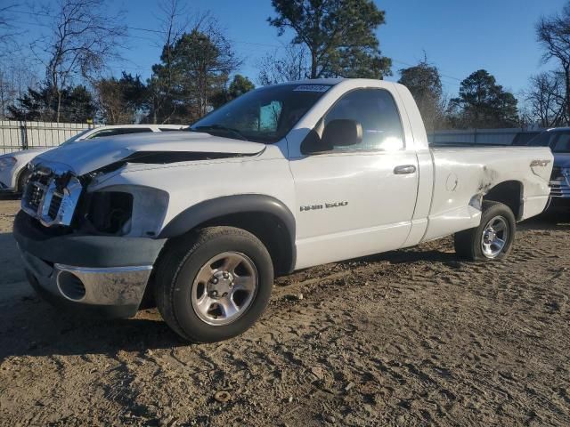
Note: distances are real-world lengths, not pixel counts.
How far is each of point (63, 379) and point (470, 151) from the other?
171 inches

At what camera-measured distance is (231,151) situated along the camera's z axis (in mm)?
3512

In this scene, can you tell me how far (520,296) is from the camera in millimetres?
4570

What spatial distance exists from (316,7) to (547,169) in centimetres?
2422

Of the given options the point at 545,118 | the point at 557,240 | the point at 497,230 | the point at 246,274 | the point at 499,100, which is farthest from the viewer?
the point at 499,100

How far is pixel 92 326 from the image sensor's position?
12.3 ft

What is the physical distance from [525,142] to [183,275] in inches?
398

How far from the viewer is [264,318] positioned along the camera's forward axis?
158 inches

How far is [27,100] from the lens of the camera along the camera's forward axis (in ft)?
94.6

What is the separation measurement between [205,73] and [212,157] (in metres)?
23.4

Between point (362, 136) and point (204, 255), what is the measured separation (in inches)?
62.1

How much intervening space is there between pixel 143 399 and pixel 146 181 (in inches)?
50.1

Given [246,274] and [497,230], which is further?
[497,230]

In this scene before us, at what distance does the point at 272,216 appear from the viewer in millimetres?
3619

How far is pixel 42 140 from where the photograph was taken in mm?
17938

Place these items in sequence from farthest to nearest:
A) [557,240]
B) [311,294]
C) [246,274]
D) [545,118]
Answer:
[545,118], [557,240], [311,294], [246,274]

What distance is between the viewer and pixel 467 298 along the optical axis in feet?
14.8

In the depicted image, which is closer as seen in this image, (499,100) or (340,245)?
(340,245)

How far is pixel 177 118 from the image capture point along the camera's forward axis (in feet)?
90.8

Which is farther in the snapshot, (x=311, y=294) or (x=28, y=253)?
(x=311, y=294)

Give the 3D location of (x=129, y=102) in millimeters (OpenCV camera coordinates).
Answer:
(-10002, -7136, 32000)

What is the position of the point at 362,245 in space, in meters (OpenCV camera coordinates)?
(0.67, 0.28, 4.28)

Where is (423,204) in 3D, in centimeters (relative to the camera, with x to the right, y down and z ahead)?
(131, -9, 470)
